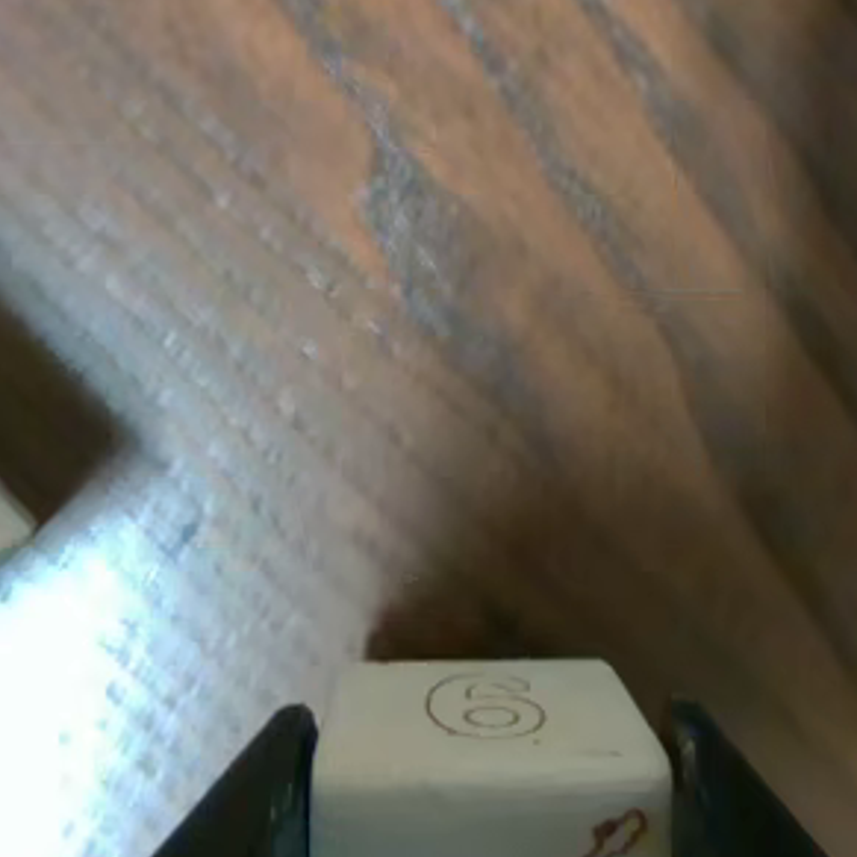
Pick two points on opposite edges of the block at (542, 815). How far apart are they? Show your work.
Actual size ≈ 2.9 cm
Endpoints: (313, 815), (667, 815)
Size in pixels = 667 - 313 = 354 px
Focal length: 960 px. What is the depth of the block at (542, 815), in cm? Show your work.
Distance from the camera = focal length × actual size / size in pixels = 960 × 2.9 / 354 = 7.9 cm
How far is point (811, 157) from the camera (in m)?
0.112
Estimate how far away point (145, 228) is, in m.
0.107
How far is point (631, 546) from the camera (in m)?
0.115
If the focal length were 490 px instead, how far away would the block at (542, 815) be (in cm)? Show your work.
Distance from the camera = focal length × actual size / size in pixels = 490 × 2.9 / 354 = 4.0 cm
